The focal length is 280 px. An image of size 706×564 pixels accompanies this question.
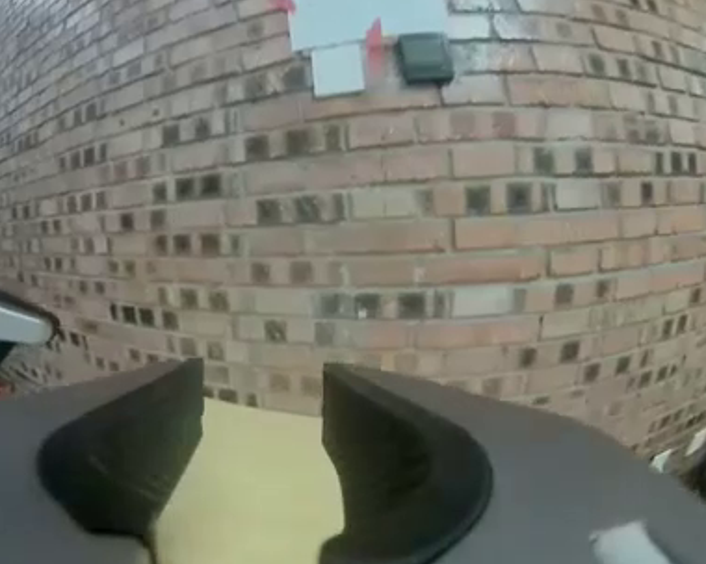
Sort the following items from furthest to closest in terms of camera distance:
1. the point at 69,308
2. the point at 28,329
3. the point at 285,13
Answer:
the point at 69,308
the point at 285,13
the point at 28,329

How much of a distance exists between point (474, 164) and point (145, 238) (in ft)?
2.255

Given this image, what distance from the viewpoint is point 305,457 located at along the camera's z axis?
0.493m

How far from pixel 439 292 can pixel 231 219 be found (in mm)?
411

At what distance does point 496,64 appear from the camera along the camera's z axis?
41.3 cm

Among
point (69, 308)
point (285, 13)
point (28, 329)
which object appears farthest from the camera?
point (69, 308)

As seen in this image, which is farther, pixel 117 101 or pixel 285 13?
pixel 117 101

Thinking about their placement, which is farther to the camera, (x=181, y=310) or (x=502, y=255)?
(x=181, y=310)

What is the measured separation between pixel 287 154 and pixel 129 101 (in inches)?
16.96

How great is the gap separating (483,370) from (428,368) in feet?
0.367

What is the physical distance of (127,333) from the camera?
0.580 m

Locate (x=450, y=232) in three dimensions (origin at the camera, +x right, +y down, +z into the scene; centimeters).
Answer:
(17.1, -8.0, 49.8)

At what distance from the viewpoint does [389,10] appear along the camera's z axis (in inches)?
15.04

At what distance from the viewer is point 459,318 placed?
1.770 ft

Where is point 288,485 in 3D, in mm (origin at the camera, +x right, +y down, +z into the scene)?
(-83, 343, 429)

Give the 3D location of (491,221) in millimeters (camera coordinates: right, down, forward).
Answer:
(245, -96, 492)

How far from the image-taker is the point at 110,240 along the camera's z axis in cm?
51.4

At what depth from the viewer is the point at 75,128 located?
42.8 cm

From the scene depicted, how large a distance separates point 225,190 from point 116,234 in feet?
1.092

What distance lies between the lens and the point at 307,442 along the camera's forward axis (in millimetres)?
530

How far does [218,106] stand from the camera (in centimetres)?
43.2

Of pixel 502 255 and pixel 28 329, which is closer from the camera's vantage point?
pixel 28 329

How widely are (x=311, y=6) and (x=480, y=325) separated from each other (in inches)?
26.71
